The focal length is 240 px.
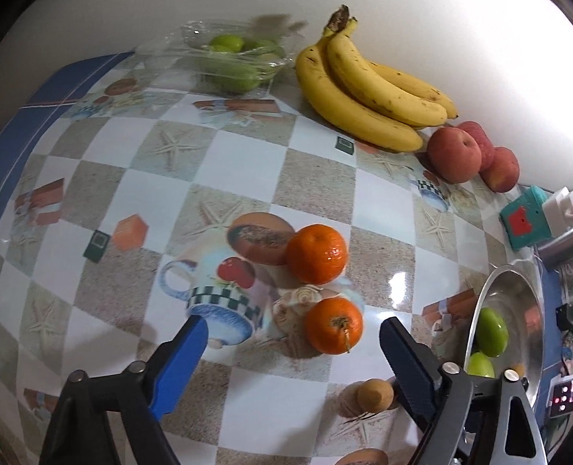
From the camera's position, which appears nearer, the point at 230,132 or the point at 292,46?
the point at 230,132

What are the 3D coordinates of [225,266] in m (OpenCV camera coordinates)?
(-0.042, 0.024, 0.162)

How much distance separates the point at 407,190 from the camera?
22.5 cm

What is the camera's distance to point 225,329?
0.475ft

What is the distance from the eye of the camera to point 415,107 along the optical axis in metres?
0.205

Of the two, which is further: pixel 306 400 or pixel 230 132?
pixel 230 132

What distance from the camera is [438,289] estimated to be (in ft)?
0.615

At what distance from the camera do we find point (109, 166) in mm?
171

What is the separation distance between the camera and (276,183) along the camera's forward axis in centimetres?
19.5

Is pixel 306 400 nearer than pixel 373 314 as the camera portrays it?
Yes

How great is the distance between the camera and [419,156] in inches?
10.41

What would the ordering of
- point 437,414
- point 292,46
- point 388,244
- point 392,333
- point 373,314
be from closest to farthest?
point 437,414
point 392,333
point 373,314
point 388,244
point 292,46

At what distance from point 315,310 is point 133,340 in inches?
4.96

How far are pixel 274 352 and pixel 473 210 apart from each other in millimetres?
298

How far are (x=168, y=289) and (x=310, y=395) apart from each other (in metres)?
0.122

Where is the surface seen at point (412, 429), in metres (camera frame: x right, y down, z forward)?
(0.108, 0.165, 0.130)

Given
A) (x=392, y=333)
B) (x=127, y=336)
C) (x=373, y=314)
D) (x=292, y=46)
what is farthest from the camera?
(x=292, y=46)

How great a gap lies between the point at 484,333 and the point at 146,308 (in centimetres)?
29.4

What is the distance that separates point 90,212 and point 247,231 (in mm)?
140

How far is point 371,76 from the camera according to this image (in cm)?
19.7

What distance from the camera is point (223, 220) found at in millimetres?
175

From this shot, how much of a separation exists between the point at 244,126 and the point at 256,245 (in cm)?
12.2

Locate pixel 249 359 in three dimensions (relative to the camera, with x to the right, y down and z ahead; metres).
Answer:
(-0.025, 0.083, 0.139)
